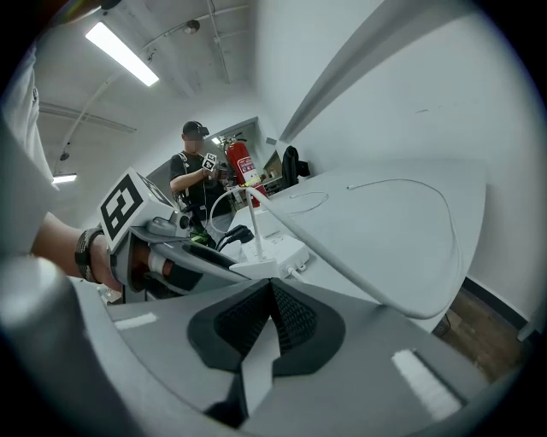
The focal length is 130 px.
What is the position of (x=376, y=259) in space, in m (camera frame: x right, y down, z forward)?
(0.140, 0.060, 0.143)

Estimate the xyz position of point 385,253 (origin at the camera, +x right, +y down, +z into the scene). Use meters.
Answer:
(0.156, 0.054, 0.143)

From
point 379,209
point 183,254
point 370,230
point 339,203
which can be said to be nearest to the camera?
point 183,254

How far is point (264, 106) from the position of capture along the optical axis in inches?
85.13

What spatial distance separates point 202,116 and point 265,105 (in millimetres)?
1327

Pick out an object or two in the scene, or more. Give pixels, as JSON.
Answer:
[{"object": "person", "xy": [195, 171]}]

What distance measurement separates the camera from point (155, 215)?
112 millimetres

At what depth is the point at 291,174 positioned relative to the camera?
1.74m

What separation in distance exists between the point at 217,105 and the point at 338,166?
8.897ft

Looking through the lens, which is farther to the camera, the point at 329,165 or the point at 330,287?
the point at 329,165

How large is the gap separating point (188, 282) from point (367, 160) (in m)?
1.25

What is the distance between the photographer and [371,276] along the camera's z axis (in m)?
0.13

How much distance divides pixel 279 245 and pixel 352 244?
0.409ft

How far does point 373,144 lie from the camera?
732 mm

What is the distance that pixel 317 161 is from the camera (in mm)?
1720

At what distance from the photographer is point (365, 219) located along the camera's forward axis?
23.2 cm

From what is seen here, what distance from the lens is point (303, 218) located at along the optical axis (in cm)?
37.1

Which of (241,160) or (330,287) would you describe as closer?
(330,287)
